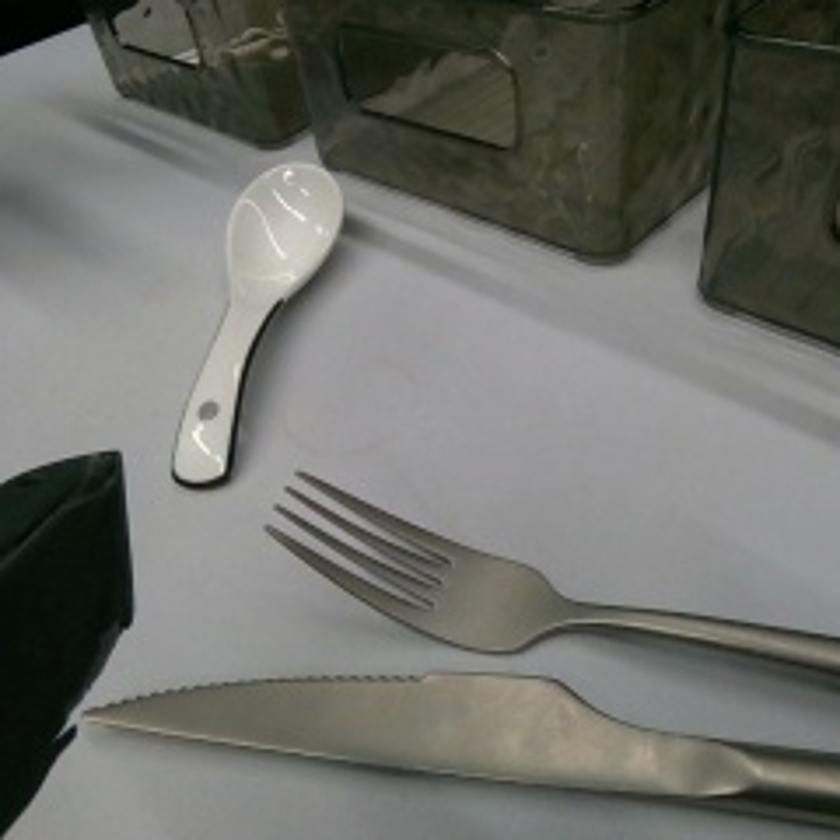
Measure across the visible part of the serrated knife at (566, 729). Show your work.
Physical size ≈ 1.7 cm
Endpoints: (559, 787), (572, 693)
Size in pixels = √((572 − 559)² + (787 − 693)²) = 95 px
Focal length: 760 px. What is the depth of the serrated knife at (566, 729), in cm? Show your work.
Distance from the camera = focal length × physical size ÷ size in pixels = 760 × 1.7 ÷ 95 = 13.6 cm
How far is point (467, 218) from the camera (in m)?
0.274
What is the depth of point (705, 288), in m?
0.219
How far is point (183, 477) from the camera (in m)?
0.202
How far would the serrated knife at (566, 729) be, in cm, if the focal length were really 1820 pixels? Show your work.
Distance from the camera = focal length × physical size ÷ size in pixels = 1820 × 1.7 ÷ 95 = 32.6 cm
